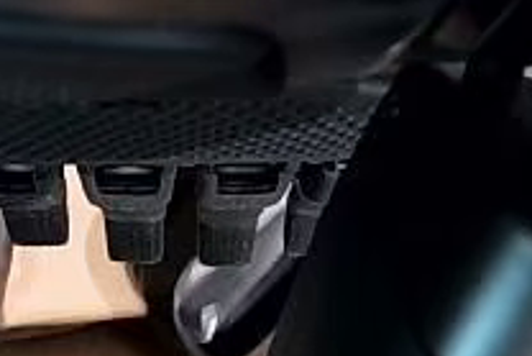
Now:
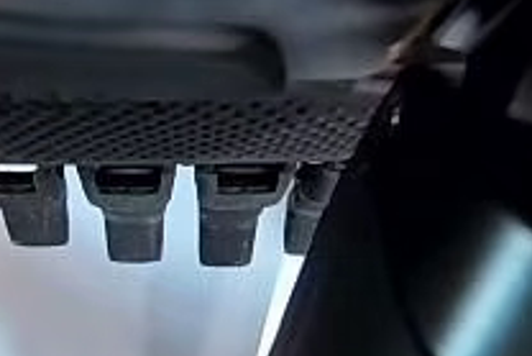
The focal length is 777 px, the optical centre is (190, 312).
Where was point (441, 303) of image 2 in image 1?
on the gripper
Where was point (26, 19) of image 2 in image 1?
on the gripper
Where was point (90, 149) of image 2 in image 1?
on the gripper
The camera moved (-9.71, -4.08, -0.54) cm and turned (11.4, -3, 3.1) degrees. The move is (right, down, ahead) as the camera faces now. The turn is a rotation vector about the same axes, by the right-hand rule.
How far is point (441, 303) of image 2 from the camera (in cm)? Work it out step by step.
Match in image 1: it moves with the camera, so can't triangulate
Depth ≈ 5.1 cm
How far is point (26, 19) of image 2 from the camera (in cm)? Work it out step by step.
Match in image 1: it moves with the camera, so can't triangulate
Depth ≈ 5.1 cm
